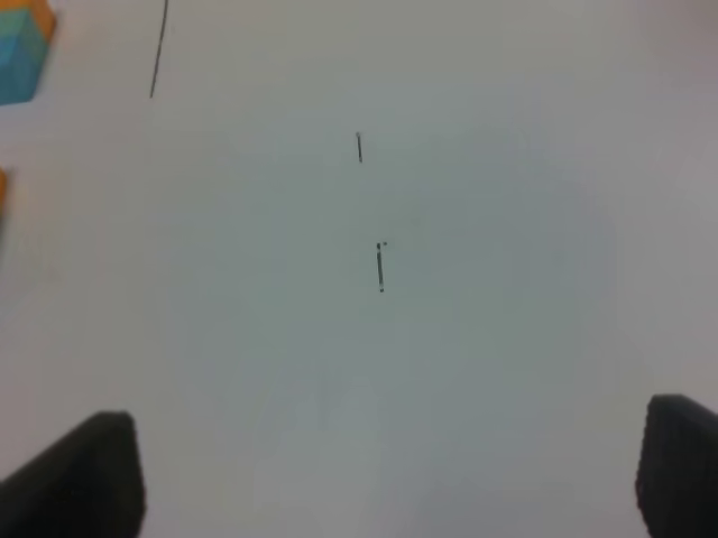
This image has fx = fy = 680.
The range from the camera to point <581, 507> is 32.5cm.
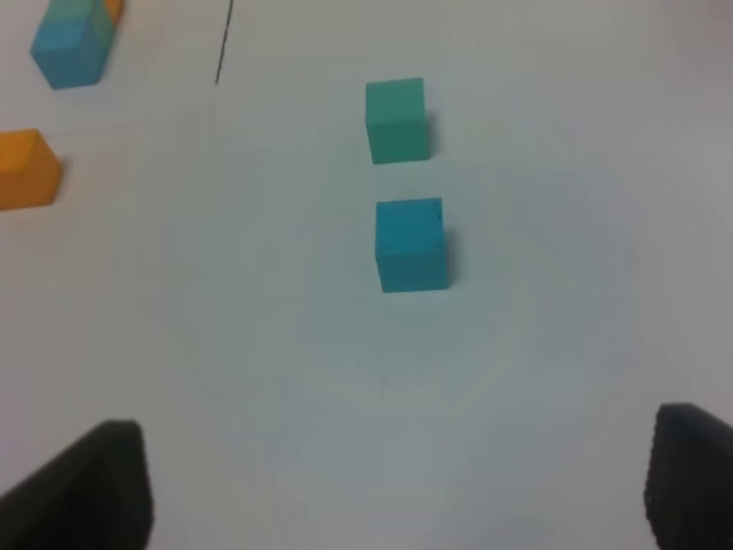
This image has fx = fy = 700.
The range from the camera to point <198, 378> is 37.7cm.
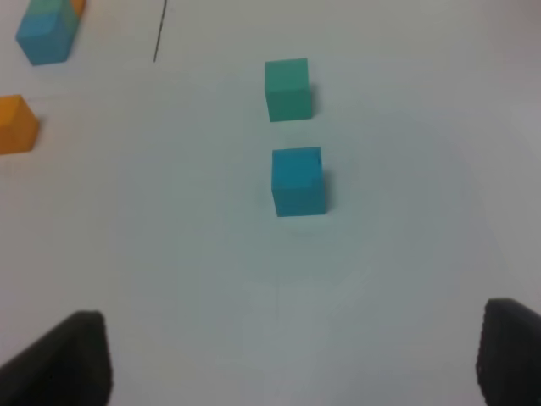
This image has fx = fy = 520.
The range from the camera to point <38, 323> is 35.7cm.
